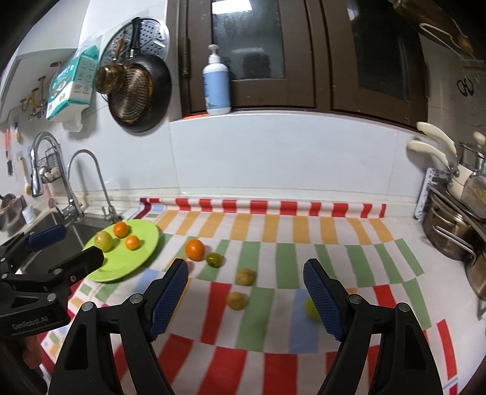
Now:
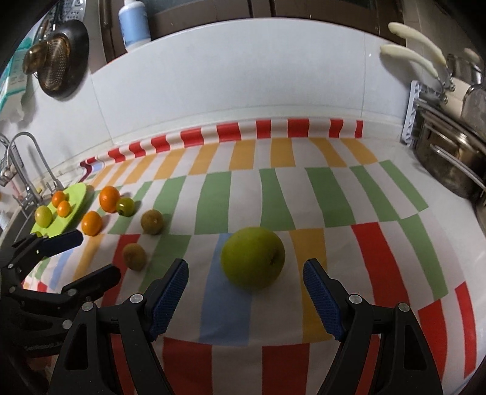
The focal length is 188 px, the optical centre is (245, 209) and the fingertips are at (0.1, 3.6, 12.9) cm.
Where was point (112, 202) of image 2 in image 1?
[200, 253]
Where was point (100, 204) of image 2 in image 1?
[186, 252]
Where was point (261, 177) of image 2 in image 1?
[316, 251]
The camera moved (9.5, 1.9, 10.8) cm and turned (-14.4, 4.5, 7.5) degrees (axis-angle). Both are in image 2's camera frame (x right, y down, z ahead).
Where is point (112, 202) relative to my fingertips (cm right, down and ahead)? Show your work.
In image 1: (200, 253)
Lens distortion: too large to triangulate
Depth ≈ 22.6 cm
Right of the camera ≈ -19.7 cm
Down from the camera ≈ -1.0 cm
Offset = (right, down, depth) - fingertips = (-19.7, -1.0, 22.6) - (0.1, 3.6, 12.9) = (-19.8, -4.6, 9.7) cm
Between the fingers? no
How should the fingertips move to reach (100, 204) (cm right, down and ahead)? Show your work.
In image 1: (186, 252)
Lens distortion: too large to triangulate
Depth ≈ 22.4 cm
Right of the camera ≈ -22.1 cm
Down from the camera ≈ -0.7 cm
Offset = (right, down, depth) - fingertips = (-22.1, -0.7, 22.4) - (0.1, 3.6, 12.9) = (-22.2, -4.3, 9.5) cm
Between the fingers? no
